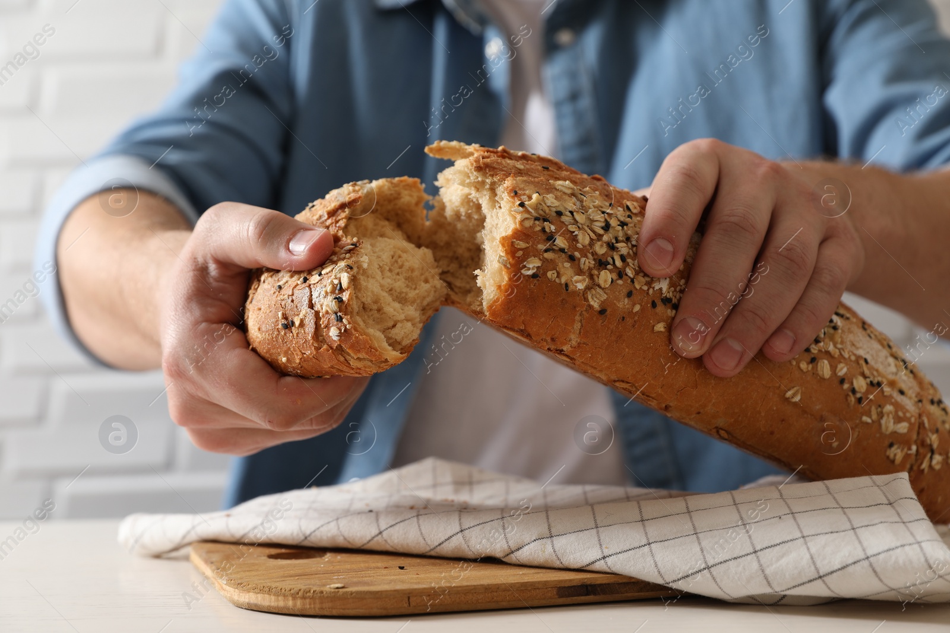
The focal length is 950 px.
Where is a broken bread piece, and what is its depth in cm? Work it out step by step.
Location: (351, 288)
Edges: (280, 371), (425, 194)
Span in pixels = √((425 - 280)² + (371 - 194)²) = 229 px
Actual span ≈ 9.1 cm
Distance = focal length · actual span / span in pixels = 950 · 9.1 / 229 = 37.8 cm
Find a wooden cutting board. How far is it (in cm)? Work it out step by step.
Location: (396, 584)
Edges: (195, 565), (677, 595)
Span in pixels = √((677 - 195)² + (595 - 565)²) = 483 px
Actual span ≈ 17.8 cm
Distance = focal length · actual span / span in pixels = 950 · 17.8 / 483 = 35.0 cm
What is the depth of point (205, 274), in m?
0.39
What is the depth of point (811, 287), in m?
0.40
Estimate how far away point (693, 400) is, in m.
0.40
